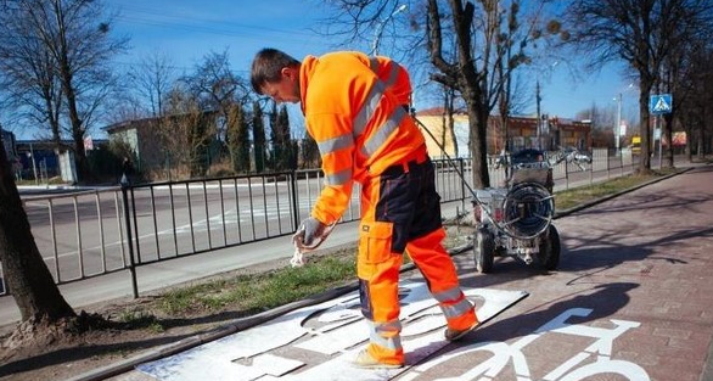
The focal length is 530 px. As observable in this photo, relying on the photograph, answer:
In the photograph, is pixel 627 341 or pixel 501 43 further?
pixel 501 43

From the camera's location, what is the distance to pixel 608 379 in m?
3.11

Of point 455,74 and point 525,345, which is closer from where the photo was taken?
point 525,345

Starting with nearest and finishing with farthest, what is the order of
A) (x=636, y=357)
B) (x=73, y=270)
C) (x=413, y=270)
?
1. (x=636, y=357)
2. (x=413, y=270)
3. (x=73, y=270)

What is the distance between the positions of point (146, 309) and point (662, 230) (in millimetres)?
7419

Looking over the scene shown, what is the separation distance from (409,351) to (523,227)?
7.70 ft

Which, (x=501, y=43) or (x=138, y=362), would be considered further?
(x=501, y=43)

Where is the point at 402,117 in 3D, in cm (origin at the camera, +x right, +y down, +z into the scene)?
(29, -46, 333)

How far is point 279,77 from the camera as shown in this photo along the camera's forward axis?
3367 millimetres

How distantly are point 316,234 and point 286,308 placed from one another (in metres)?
1.72

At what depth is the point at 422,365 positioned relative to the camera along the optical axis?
3.44 metres

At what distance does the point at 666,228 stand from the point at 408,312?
232 inches

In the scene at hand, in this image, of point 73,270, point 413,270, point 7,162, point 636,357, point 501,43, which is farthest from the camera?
point 501,43

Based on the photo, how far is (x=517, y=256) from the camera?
581 cm

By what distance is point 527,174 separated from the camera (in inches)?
251

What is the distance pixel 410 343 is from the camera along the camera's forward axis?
3803 millimetres

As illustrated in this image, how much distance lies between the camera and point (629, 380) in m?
3.07

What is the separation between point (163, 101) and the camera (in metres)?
37.0

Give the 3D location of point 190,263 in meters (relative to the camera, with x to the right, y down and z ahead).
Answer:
(-2.39, 1.05, 7.59)

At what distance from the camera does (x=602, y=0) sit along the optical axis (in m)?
20.1

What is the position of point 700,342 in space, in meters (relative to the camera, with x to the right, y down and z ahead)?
(2.30, 1.02, 3.53)

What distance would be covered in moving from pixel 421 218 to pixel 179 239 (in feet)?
24.8

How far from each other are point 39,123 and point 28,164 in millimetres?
29062
